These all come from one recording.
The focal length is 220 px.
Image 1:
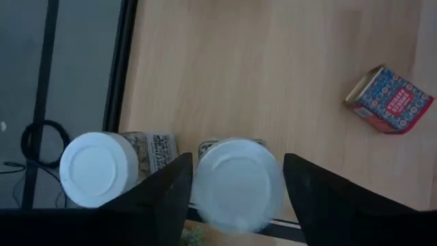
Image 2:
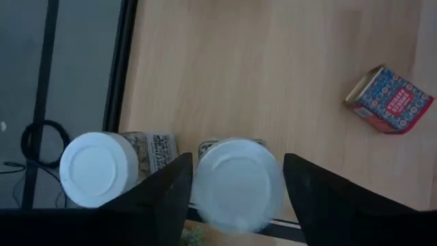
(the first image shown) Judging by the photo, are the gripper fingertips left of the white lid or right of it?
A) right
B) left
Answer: A) right
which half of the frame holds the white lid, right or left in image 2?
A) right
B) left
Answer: B) left
